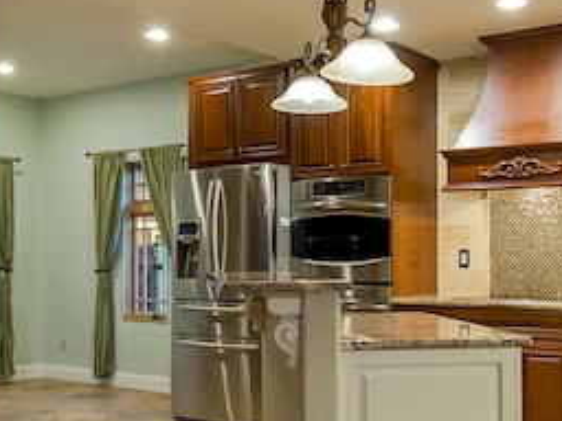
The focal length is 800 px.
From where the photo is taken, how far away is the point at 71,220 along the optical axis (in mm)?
7357

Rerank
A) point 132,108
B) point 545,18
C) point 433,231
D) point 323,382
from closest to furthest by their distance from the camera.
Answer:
point 323,382 < point 545,18 < point 433,231 < point 132,108

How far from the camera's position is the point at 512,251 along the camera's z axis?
4.88 meters

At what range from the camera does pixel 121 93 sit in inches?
279

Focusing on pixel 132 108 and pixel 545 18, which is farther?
pixel 132 108

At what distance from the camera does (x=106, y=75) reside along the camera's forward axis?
264 inches

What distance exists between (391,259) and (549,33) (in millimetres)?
1586

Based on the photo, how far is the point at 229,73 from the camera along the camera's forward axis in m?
5.61

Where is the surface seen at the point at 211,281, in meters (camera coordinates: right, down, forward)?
(-0.21, 0.22, 2.47)

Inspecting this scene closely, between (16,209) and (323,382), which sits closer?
(323,382)

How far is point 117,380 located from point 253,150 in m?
2.73

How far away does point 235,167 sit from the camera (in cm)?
528

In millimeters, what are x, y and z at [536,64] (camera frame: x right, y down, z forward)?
(1474, -835, 4591)

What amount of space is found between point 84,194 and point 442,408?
539 centimetres

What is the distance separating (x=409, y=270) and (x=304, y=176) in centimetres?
93

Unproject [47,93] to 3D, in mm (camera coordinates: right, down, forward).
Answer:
(-2064, -1030, 7352)

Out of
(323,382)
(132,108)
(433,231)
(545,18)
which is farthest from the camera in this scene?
(132,108)

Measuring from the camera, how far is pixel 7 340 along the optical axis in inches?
282

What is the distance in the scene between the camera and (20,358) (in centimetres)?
744

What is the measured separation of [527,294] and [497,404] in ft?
8.13

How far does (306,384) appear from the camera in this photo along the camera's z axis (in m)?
2.36

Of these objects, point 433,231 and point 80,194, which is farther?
point 80,194

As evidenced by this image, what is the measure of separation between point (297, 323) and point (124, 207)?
191 inches
